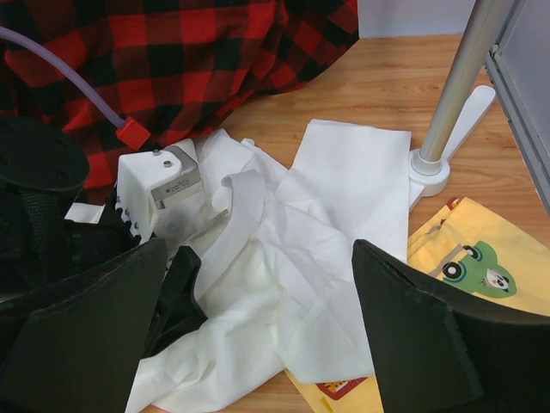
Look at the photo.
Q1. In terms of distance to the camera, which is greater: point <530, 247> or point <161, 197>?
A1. Point <530, 247>.

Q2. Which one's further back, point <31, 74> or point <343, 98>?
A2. Point <343, 98>.

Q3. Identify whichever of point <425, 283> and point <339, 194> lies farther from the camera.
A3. Point <339, 194>.

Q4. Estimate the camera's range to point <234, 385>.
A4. 27.3cm.

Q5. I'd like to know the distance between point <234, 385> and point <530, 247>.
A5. 32.7cm.

